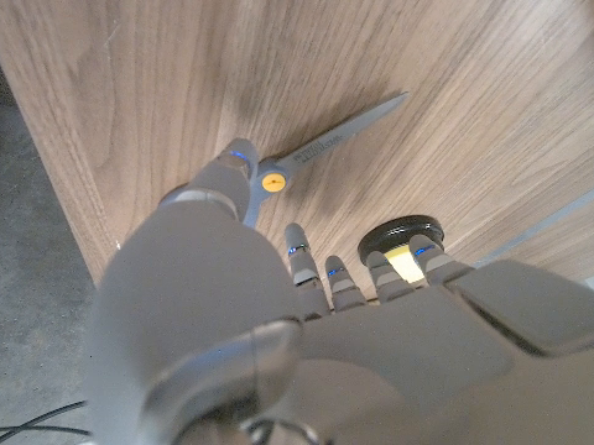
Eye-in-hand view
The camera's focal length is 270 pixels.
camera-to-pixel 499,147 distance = 8.8 inches
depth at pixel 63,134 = 6.4 inches
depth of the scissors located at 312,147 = 7.2 inches
